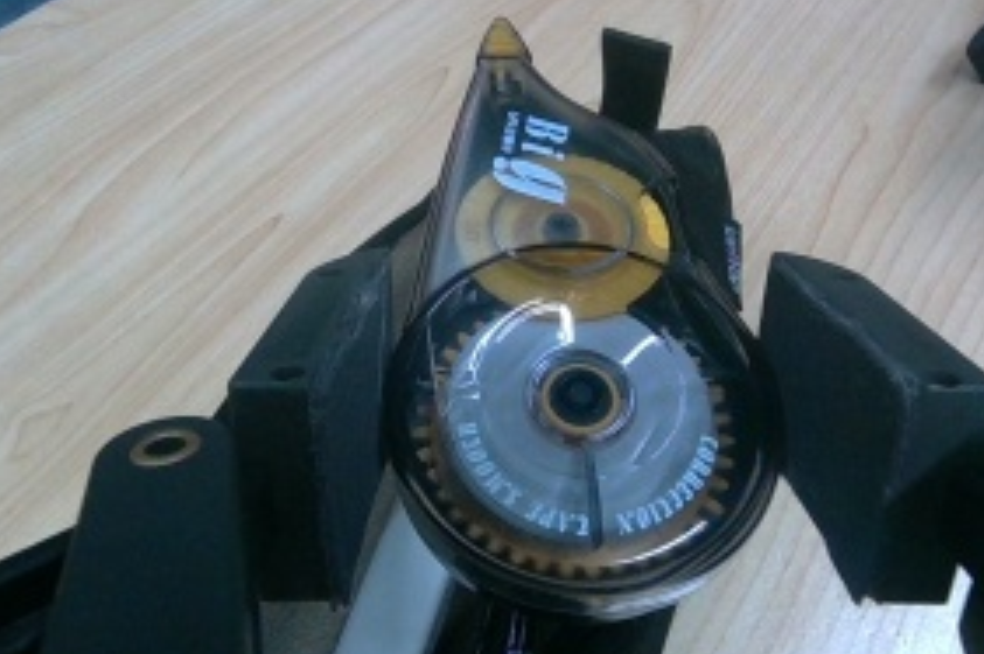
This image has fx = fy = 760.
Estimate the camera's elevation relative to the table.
It's 8.1 inches up.
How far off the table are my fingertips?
The drop is 4.4 inches.
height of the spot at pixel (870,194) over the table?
Its height is 0.0 inches.
